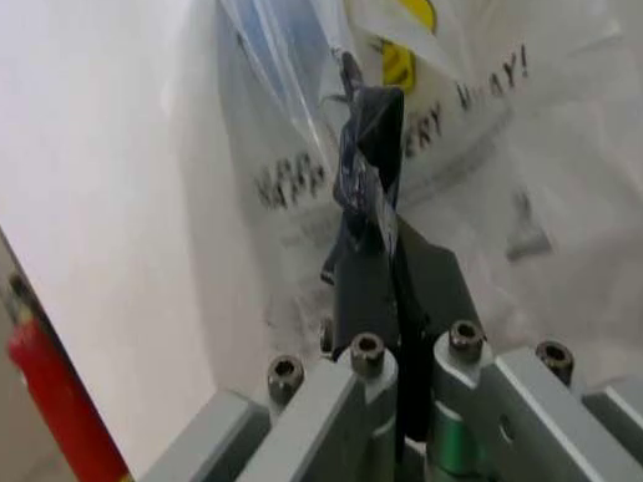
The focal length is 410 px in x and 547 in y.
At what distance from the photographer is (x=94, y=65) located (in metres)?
0.582

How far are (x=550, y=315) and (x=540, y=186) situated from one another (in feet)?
0.295

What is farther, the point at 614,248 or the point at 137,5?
the point at 137,5

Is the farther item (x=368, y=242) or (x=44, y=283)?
(x=44, y=283)

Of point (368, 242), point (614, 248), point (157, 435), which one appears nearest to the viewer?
point (368, 242)

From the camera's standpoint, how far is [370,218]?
0.424ft

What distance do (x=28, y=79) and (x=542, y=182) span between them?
73.9cm

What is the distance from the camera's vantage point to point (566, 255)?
1.074 feet

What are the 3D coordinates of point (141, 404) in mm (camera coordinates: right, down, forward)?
(-341, 233, 787)

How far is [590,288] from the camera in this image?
1.083 feet

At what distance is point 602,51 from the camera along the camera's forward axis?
0.312 m

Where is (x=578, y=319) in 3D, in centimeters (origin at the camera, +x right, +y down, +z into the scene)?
(22.9, 5.2, 34.5)

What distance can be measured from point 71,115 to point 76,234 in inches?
6.53

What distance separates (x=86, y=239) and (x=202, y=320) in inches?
9.79

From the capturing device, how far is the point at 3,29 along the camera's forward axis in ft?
2.113

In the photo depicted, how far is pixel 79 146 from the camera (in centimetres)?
64.8

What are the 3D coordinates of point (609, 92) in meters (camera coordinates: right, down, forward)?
(0.238, -0.092, 0.316)

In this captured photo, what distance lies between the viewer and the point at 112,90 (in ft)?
1.903

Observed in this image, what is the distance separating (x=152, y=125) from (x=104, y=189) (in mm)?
152

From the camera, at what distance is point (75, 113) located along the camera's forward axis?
0.630m

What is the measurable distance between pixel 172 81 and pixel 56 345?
1.945 feet

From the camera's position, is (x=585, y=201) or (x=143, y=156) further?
(x=143, y=156)

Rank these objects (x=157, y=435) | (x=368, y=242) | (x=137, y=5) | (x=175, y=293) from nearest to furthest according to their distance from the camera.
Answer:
(x=368, y=242) < (x=137, y=5) < (x=175, y=293) < (x=157, y=435)
